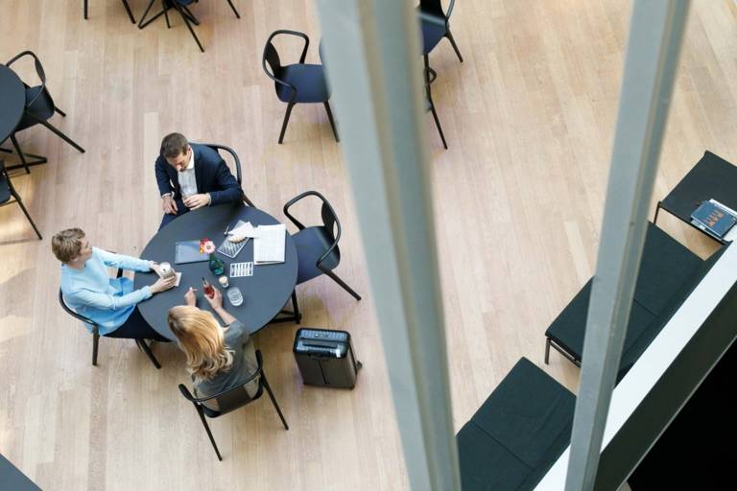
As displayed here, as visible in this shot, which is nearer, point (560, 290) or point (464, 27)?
point (560, 290)

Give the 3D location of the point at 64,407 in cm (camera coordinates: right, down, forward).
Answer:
(-203, 108, 554)

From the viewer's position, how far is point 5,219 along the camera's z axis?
21.0 feet

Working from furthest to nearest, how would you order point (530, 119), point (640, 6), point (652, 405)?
point (530, 119) > point (652, 405) > point (640, 6)

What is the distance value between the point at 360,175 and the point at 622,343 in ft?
3.02

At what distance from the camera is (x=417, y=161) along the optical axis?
83 cm

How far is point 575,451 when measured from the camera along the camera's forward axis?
1.86 meters

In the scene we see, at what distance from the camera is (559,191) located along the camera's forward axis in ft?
19.8

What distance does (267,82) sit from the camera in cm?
693

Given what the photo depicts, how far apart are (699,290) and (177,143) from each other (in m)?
3.33

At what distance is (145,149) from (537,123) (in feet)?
10.2

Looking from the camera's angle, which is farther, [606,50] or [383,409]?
[606,50]

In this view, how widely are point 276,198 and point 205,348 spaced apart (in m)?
2.03

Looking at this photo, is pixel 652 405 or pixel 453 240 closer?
pixel 652 405

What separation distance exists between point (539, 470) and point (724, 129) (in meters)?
3.23

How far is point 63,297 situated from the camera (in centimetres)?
525

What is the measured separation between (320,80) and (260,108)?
2.34 ft

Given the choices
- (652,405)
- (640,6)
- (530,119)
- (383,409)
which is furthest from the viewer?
(530,119)

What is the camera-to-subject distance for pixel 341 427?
5.28 meters

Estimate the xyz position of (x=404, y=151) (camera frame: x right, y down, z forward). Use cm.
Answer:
(4, -9, 82)

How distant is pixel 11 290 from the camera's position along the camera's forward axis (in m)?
6.05

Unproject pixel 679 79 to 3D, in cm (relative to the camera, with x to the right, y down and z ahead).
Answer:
(246, -131, 655)

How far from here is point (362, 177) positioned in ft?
2.64
